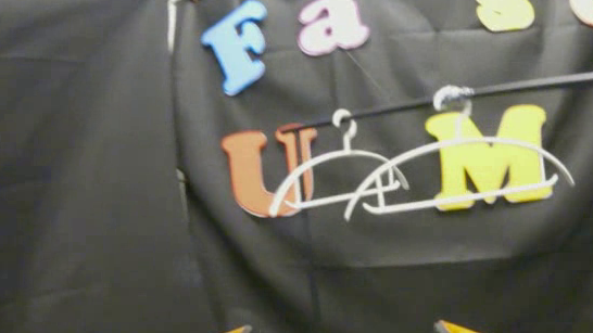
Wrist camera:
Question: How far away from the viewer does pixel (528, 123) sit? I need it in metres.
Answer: It's roughly 0.716 meters from the lens.

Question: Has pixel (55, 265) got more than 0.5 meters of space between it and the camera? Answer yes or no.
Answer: yes

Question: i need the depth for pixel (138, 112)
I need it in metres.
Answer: Looks like 0.949 meters.

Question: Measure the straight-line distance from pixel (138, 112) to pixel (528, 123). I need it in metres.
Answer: That's roughly 1.068 meters.

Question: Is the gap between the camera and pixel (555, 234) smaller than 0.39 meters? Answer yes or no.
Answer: no

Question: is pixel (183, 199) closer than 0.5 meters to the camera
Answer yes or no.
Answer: no

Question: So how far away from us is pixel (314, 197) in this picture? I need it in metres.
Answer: Pixel (314, 197) sits about 0.961 meters away.

